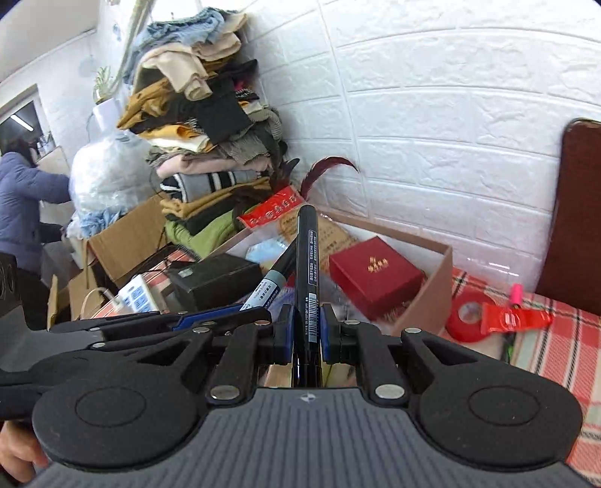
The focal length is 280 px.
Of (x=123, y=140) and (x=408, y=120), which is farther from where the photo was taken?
(x=123, y=140)

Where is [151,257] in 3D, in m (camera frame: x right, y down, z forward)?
(-0.490, 0.045, 0.777)

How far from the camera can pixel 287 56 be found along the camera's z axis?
42.1 cm

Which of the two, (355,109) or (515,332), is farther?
(355,109)

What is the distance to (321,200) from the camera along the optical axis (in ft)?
1.95

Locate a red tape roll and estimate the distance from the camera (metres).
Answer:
(467, 315), 0.314 metres

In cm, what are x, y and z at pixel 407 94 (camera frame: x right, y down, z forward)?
(13.6, -20.3, 33.0)

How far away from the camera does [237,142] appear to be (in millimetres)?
483

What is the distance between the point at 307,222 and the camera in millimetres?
175

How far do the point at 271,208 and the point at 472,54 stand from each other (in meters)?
0.35

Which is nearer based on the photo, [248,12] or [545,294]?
[545,294]

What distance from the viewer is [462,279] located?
15.07 inches

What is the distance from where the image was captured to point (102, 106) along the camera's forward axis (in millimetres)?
1102

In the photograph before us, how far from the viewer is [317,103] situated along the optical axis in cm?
44.7

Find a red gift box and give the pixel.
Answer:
(376,275)

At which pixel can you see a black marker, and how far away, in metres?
(307, 262), 0.155 metres

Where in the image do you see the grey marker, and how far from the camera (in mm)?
(269, 287), 186 mm

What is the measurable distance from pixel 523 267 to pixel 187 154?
0.59 metres

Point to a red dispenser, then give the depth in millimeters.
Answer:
(514, 318), 272 millimeters

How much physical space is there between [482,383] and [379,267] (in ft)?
0.77

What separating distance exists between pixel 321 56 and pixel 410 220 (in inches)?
12.23

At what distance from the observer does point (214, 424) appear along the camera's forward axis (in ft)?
0.15
